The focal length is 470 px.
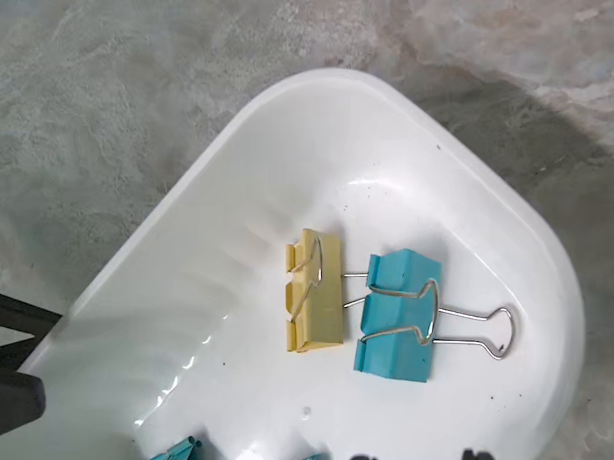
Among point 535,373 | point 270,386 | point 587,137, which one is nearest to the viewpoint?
point 535,373

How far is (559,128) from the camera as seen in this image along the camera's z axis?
0.203m

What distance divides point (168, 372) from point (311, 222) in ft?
0.338

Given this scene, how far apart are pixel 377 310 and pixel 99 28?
1.080ft

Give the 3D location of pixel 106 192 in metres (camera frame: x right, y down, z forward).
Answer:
(-0.125, -0.020, 0.346)

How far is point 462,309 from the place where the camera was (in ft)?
0.626

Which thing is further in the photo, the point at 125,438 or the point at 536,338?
the point at 125,438

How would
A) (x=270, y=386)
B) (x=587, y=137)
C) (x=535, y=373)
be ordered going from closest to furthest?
(x=535, y=373) < (x=587, y=137) < (x=270, y=386)

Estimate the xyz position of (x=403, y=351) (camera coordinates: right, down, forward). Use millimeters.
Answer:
(41, 48, 190)

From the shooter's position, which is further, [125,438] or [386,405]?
[125,438]

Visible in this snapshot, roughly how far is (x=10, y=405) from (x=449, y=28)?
0.820 feet

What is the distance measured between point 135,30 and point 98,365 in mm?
248

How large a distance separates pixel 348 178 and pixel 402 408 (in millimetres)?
105

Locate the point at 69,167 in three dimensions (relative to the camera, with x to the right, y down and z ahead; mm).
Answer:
(-156, -37, 374)

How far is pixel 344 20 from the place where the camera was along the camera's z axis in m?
0.291

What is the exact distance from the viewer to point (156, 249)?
219mm

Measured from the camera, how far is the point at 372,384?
203 mm

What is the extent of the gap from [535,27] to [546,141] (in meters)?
0.061

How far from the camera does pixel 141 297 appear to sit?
229mm

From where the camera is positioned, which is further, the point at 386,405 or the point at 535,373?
the point at 386,405

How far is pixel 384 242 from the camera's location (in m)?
0.221

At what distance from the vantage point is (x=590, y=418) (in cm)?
15.7

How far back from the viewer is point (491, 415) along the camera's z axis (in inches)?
6.74
